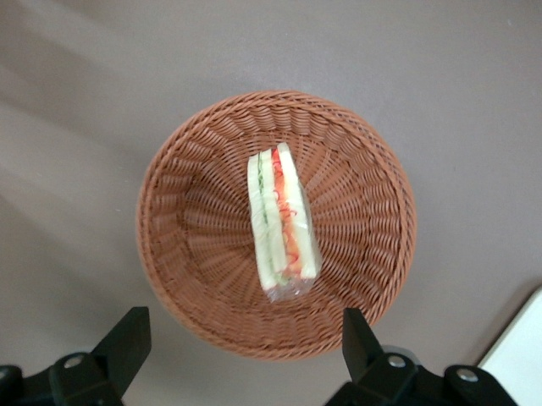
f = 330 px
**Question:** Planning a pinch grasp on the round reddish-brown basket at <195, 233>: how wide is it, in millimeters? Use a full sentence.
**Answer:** The estimated width of the round reddish-brown basket at <195, 233> is 289 millimeters.

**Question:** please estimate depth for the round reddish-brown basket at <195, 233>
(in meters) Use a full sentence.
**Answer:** From where the picture was taken, the round reddish-brown basket at <195, 233> is about 0.392 meters away.

